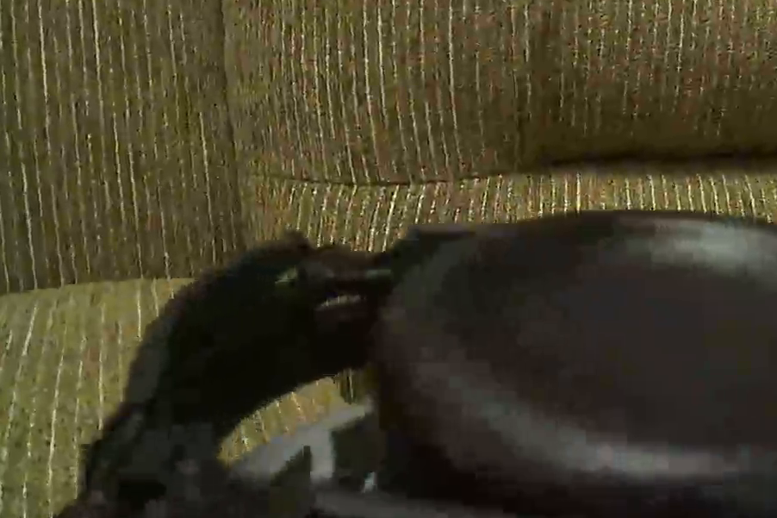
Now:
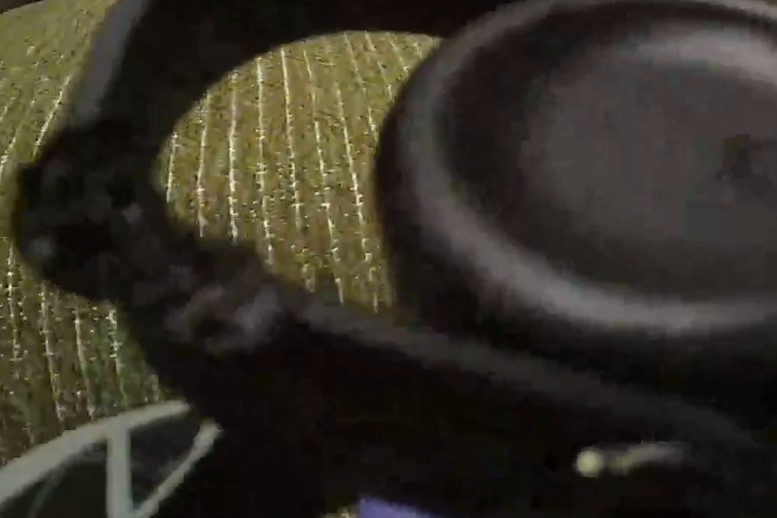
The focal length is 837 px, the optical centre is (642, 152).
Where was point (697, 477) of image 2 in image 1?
on the gripper
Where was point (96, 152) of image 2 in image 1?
on the gripper
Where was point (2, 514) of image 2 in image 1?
on the gripper
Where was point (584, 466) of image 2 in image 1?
on the gripper
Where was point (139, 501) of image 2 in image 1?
on the gripper
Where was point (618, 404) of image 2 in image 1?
on the gripper
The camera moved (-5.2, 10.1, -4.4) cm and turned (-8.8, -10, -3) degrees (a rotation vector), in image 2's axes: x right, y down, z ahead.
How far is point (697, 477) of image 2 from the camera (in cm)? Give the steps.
Match in image 1: it moves with the camera, so can't triangulate
Estimated depth ≈ 5.4 cm
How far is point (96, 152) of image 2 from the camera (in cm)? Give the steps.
Match in image 1: it moves with the camera, so can't triangulate
Estimated depth ≈ 5.4 cm
